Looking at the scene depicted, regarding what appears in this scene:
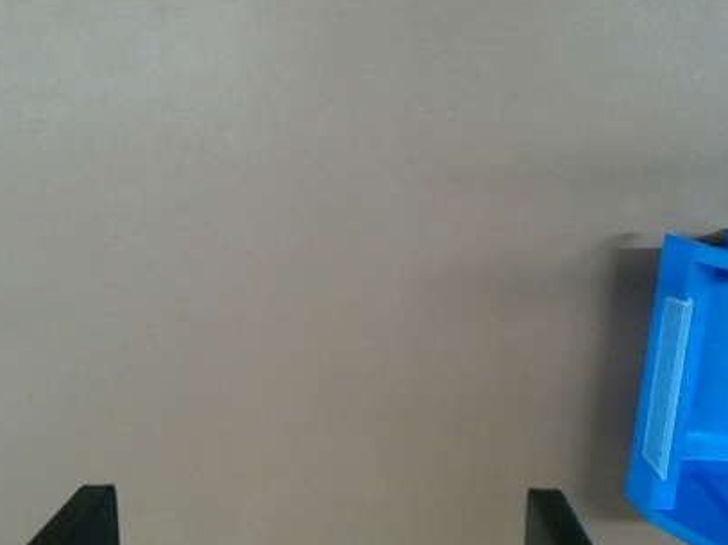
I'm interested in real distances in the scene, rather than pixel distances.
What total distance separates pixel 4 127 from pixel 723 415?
684mm

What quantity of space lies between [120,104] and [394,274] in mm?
272

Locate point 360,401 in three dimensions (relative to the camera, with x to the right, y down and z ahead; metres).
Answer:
(-0.003, 0.118, 0.635)

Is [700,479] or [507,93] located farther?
[700,479]

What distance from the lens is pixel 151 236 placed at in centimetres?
60.5

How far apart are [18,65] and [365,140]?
11.62 inches

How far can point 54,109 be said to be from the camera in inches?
22.88

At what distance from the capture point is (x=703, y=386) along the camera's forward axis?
2.037 ft

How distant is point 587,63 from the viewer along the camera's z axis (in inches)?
21.94

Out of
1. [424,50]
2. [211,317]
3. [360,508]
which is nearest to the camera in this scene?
[424,50]

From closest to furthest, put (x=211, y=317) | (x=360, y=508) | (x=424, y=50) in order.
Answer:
(x=424, y=50) < (x=211, y=317) < (x=360, y=508)

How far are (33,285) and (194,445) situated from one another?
20.7 cm

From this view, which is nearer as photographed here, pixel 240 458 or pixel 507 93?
pixel 507 93

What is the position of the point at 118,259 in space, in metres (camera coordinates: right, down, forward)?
(-0.216, -0.011, 0.611)

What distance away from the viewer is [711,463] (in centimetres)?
63.9

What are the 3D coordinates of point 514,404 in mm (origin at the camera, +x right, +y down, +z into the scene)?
(137, 121, 631)

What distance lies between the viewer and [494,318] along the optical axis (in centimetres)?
61.2

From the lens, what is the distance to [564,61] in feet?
1.83

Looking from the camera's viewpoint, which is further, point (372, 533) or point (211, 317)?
point (372, 533)

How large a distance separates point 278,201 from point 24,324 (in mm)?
262

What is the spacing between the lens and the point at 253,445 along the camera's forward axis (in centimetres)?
64.9

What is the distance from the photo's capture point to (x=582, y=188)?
58.2 centimetres
